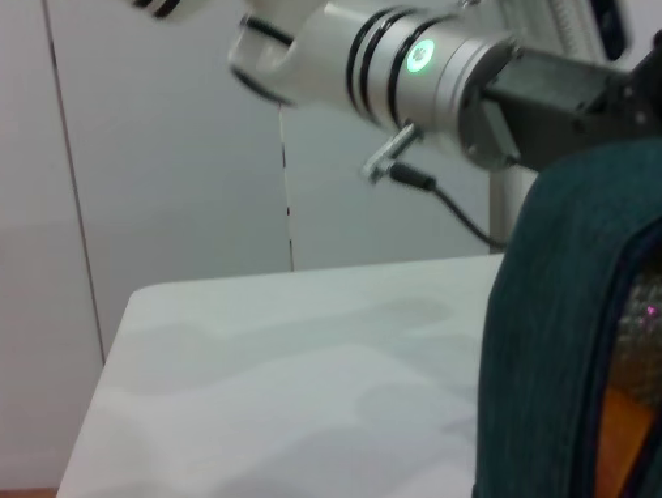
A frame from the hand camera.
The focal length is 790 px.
Pixel (543, 17) is at a depth of 369 millimeters.
Pixel (144, 72) is at a depth of 1427 millimeters.
Pixel (303, 126) is at a depth of 1456 millimeters.
Pixel (120, 360) is at a depth of 548 millimeters.
